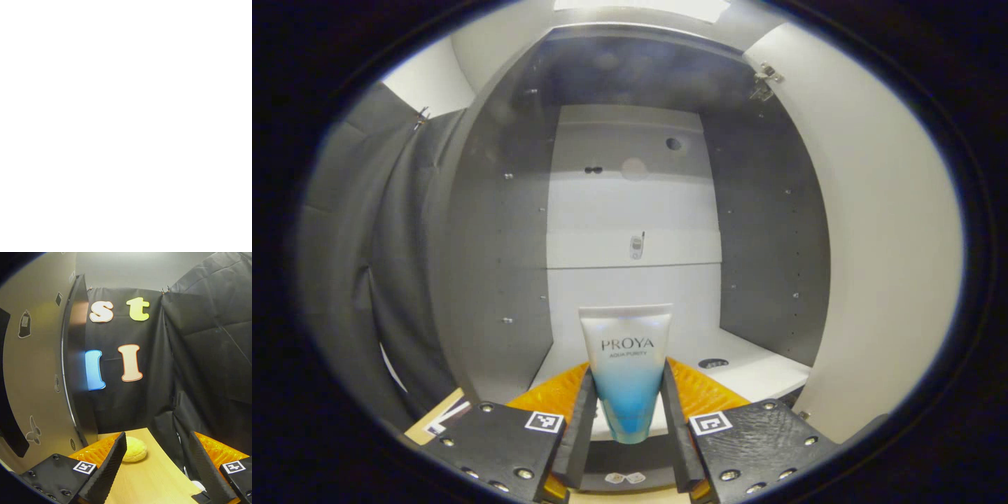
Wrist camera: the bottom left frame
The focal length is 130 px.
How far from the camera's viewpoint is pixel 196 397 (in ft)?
2.394

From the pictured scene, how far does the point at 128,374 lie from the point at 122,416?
1.222ft

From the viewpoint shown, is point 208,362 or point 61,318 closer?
point 61,318

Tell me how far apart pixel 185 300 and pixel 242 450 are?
1.066 metres

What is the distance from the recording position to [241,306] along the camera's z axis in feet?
0.895

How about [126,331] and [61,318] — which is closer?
[61,318]

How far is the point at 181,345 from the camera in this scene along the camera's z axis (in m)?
0.786

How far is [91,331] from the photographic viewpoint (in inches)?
35.22

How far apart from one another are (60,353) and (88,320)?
0.670m

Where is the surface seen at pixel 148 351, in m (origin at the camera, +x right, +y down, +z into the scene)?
(0.174, -0.238, 0.992)

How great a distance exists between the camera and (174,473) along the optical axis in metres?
0.380

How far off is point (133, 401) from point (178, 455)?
66.6 cm

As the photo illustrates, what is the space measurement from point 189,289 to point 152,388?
2.865ft

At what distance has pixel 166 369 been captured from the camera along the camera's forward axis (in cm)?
95.3

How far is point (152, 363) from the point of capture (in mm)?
993

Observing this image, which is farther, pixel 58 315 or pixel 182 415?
pixel 182 415

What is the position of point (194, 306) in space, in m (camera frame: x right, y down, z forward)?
(0.361, -0.473, 0.559)

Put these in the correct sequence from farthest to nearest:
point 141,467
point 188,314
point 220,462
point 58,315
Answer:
point 188,314, point 141,467, point 58,315, point 220,462

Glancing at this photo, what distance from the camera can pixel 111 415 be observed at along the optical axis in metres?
0.958

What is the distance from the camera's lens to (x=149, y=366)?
0.999 metres

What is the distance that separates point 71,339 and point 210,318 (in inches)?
24.34

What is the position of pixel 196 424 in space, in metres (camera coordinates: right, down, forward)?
(0.469, 0.374, 0.740)

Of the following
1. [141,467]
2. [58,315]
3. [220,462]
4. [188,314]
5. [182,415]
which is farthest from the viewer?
[182,415]
